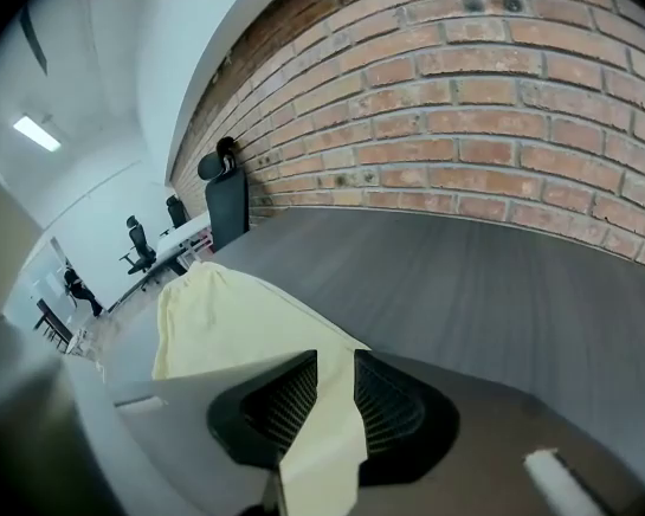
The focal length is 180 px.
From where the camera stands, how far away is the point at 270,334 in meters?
0.230

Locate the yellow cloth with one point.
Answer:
(315, 460)

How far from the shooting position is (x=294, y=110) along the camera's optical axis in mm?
452

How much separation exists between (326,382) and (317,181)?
1.812 ft

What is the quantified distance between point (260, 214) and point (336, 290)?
827 mm

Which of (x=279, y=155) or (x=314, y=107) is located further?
(x=279, y=155)

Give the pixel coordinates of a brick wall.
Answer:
(529, 107)

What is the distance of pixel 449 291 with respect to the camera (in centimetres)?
20.2

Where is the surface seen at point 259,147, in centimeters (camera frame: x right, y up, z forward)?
(-25.9, 44.7, 64.6)

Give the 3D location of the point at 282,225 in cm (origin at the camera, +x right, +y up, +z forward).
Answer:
(-13.2, 10.7, 57.6)

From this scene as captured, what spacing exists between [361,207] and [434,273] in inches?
12.86

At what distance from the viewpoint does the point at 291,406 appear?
72 mm

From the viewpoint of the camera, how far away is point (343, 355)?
0.586 ft

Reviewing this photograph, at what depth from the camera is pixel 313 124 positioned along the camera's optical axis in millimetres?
445

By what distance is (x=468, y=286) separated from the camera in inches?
7.68

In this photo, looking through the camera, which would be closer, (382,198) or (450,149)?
(450,149)

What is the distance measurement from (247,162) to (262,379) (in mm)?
914

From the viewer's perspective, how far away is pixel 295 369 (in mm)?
80
